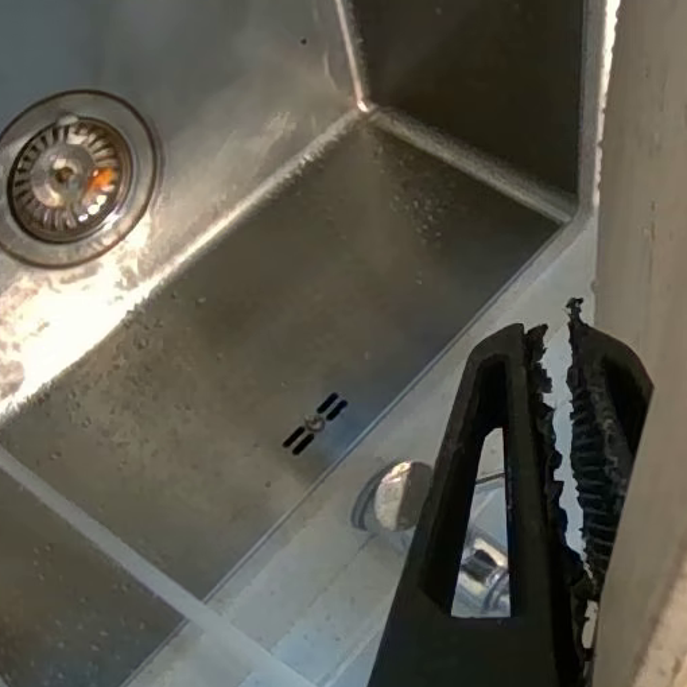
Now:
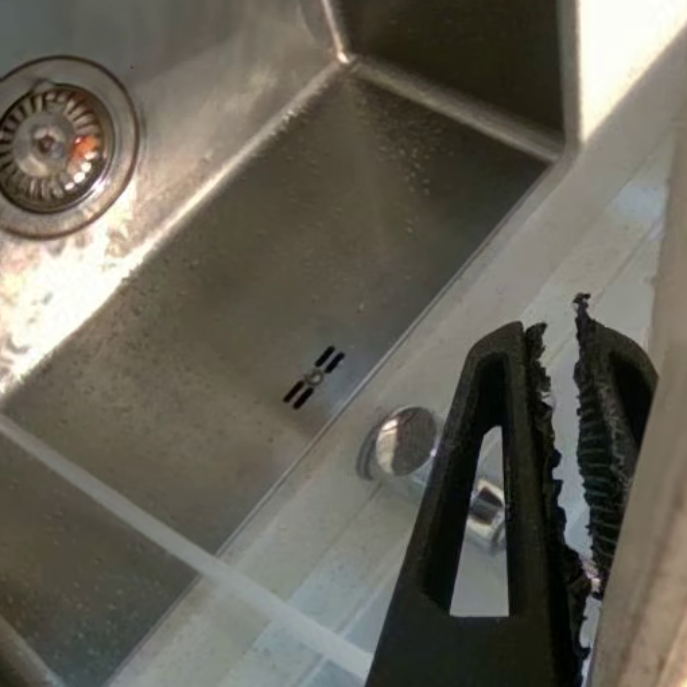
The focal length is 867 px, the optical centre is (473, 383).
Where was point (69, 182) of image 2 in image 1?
[83, 213]
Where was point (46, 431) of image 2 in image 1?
[39, 463]
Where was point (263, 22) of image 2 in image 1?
[286, 67]
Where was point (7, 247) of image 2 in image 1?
[15, 274]
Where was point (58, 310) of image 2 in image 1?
[59, 339]
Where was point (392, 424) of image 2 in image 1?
[390, 476]
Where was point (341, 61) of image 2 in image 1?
[360, 109]
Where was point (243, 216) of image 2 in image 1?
[252, 256]
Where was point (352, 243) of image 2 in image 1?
[360, 290]
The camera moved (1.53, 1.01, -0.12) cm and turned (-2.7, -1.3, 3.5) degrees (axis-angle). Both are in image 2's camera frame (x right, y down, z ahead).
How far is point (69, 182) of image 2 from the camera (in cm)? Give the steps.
In image 1: (83, 213)
Lens distortion: small
With the camera's turn undone = (83, 213) rotated by (2.7, 1.3, -3.5) degrees = (92, 196)
Shift in x = 92 - 69 = 23 px
Pixels from centre = 92 - 473 = -381 px
Depth = (focal length × move right - pixels from centre × move ahead) / shift = (867 × 1.53 - (-381) × (-0.12)) / 23 = (1326.51 - 45.72) / 23 = 1280.79 / 23 = 55.7 cm
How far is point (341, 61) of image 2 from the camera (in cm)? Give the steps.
In image 1: (360, 109)
Lens distortion: small
With the camera's turn undone = (360, 109) rotated by (2.7, 1.3, -3.5) degrees = (360, 71)
Shift in x = 360 - 341 = 19 px
Pixels from centre = 360 - 473 = -113 px
Depth = (focal length × move right - pixels from centre × move ahead) / shift = (867 × 1.53 - (-113) × (-0.12)) / 19 = (1326.51 - 13.56) / 19 = 1312.95 / 19 = 69.1 cm
